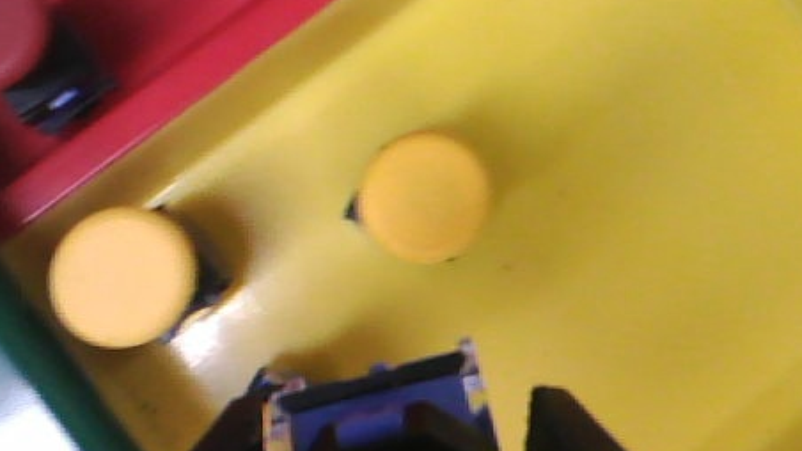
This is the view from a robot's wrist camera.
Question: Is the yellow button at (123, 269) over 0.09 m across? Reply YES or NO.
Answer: NO

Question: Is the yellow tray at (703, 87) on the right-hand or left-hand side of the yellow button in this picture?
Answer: right

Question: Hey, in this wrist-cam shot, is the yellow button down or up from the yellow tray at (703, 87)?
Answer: down

